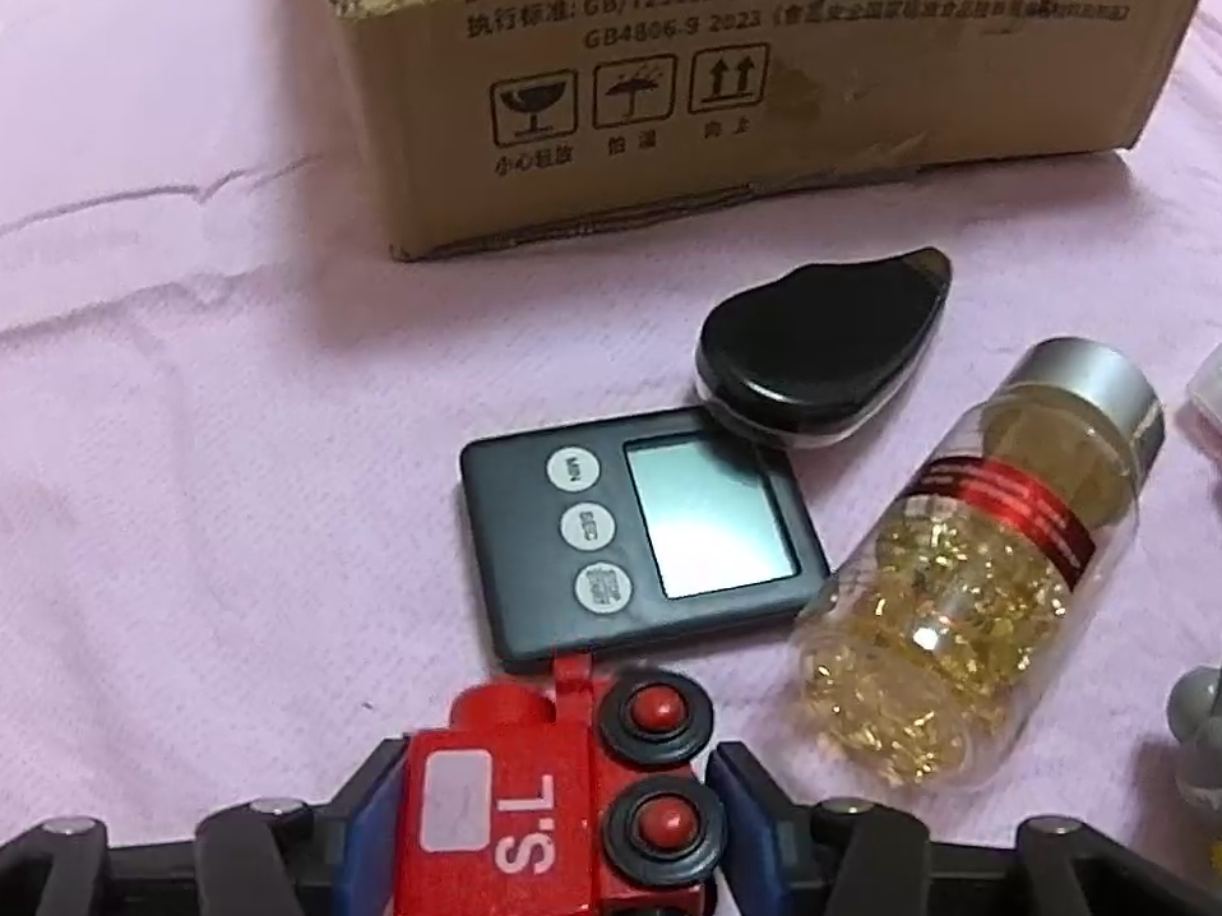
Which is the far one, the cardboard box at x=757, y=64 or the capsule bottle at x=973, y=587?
the cardboard box

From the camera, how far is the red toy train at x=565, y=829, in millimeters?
approximately 126 millimeters

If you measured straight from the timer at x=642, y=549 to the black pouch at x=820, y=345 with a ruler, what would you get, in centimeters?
approximately 6.0 centimeters

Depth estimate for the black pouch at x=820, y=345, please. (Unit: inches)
approximately 7.8 inches

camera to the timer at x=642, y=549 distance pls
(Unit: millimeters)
approximately 186 millimeters

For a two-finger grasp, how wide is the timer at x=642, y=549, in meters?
approximately 0.068 meters

